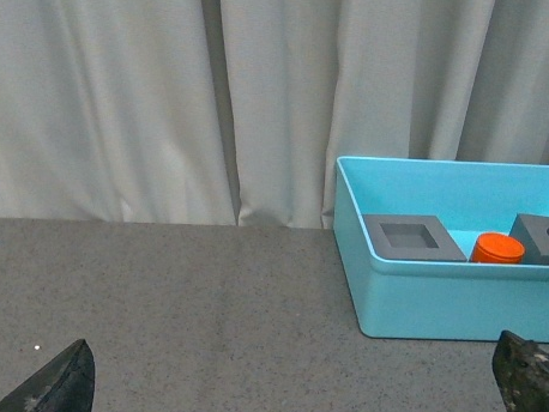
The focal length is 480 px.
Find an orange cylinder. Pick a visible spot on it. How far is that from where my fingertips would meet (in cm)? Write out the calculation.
Where the fingertips would meet: at (291, 350), depth ≈ 10.2 cm
Orange cylinder: at (495, 247), depth ≈ 50.2 cm
Ahead = object depth - fingertip depth = 50.2 - 10.2 = 40.0 cm
Right of the fingertips ≈ 25.6 cm
Down from the fingertips ≈ -3.6 cm
Distance = √(ahead² + right² + down²) = √(40.0² + 25.6² + (-3.6)²) = 47.6 cm
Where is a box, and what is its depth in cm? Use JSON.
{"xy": [404, 298], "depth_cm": 45.4}
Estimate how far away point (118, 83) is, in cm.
57.3
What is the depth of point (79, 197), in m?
0.65
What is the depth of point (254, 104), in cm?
56.0
